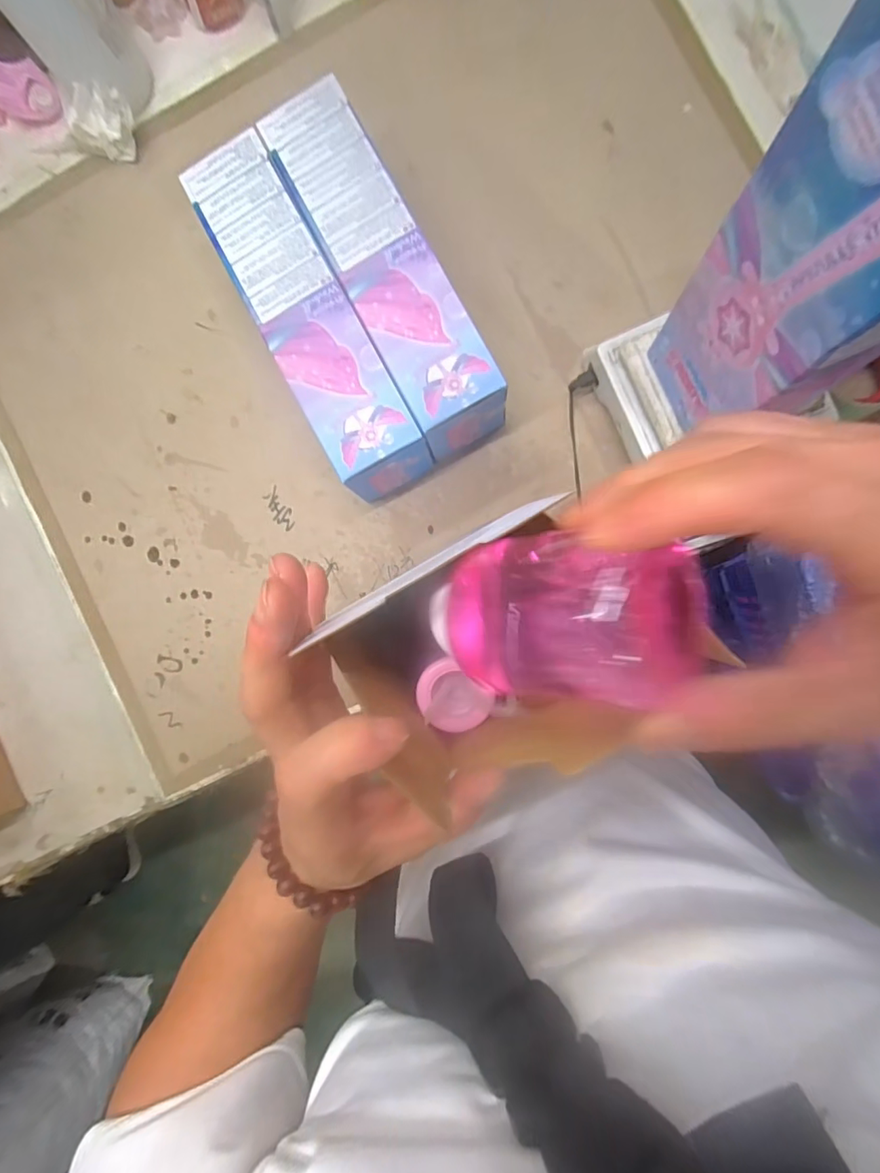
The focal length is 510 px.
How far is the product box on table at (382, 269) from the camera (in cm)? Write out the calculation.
Endpoints: (293, 97), (482, 443)
Real size: about 40.0 cm
Size in pixels = sqrt((482 - 293)^2 + (443 - 97)^2) = 394 px
Depth = focal length * real size / size in pixels = 510 * 40.0 / 394 = 51.8 cm
